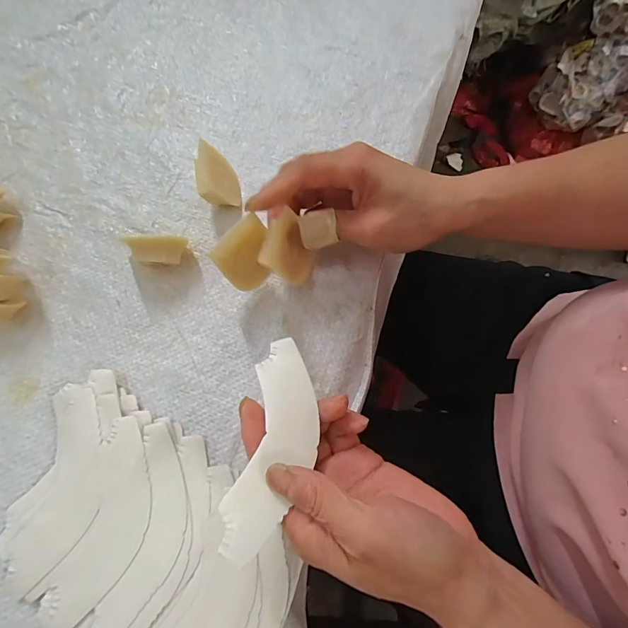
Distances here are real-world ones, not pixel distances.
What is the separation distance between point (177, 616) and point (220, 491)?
6.7cm

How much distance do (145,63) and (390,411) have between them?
41.9 cm

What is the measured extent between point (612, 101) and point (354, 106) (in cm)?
102.8

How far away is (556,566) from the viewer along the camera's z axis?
0.267m

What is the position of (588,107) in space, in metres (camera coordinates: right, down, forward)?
(0.687, -0.517, 1.019)

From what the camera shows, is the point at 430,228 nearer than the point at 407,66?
Yes

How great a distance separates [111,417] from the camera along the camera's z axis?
0.833 feet

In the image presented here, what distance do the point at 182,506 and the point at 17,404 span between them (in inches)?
5.21

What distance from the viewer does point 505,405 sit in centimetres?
33.6

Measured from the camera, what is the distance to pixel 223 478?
0.819ft

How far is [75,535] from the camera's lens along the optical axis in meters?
0.239

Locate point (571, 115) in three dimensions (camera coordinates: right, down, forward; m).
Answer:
(0.655, -0.504, 1.033)

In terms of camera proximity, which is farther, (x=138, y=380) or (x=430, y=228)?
(x=138, y=380)

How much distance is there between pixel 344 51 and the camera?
35.9cm

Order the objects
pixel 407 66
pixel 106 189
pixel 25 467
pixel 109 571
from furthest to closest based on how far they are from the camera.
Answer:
pixel 407 66
pixel 106 189
pixel 25 467
pixel 109 571

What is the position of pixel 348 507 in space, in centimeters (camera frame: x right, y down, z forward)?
(1.6, 8.8, 18.5)

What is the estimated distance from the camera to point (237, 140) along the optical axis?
335mm

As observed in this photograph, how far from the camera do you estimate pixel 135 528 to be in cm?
23.9

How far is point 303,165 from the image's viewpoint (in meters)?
0.230

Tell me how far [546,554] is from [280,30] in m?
0.468

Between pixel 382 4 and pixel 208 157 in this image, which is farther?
pixel 382 4

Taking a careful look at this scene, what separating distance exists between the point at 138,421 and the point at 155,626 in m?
0.113

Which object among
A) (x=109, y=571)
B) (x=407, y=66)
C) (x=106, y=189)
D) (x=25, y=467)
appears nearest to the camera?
(x=109, y=571)
